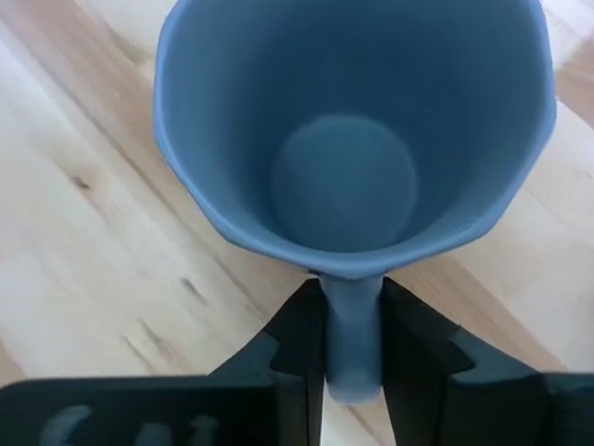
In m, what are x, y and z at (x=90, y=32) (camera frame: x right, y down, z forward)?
(-0.108, -0.100, 0.214)

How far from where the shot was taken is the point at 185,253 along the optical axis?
0.607 ft

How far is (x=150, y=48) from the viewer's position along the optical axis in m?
0.208

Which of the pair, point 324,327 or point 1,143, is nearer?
point 324,327

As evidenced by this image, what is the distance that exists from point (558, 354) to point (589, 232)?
0.054 meters

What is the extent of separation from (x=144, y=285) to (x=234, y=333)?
0.156ft

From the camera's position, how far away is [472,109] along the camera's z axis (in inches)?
4.14

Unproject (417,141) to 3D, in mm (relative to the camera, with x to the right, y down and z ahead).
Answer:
(41, -27, 135)

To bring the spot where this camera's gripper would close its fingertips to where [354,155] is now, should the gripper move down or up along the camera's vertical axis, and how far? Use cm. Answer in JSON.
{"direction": "up", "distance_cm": 4.5}

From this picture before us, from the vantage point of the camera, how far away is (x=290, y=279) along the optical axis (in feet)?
0.582

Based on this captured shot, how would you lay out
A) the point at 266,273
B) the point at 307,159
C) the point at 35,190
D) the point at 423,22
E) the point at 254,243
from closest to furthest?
the point at 254,243, the point at 423,22, the point at 307,159, the point at 266,273, the point at 35,190

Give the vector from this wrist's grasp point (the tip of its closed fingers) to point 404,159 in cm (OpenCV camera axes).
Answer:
(2.5, -4.3, 3.4)

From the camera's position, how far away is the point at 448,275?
0.170 metres

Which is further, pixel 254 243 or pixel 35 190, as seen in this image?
pixel 35 190

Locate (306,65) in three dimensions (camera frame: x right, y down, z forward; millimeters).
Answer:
(3, -49, 126)

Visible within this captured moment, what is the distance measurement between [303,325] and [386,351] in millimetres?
24

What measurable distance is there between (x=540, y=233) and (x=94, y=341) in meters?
0.203

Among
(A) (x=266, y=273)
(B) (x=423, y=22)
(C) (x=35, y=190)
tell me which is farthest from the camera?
(C) (x=35, y=190)

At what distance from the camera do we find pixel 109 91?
0.206 m

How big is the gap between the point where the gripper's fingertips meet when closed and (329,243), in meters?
0.035

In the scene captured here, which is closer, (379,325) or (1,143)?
(379,325)

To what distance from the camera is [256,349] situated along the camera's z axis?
0.219ft

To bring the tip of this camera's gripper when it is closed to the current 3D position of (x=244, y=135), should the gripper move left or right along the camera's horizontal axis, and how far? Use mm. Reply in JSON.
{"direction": "left", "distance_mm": 30}

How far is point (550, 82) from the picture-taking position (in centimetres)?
7.9

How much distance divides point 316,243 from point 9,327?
0.153 meters

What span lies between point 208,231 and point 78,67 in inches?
4.48

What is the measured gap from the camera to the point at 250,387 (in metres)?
0.036
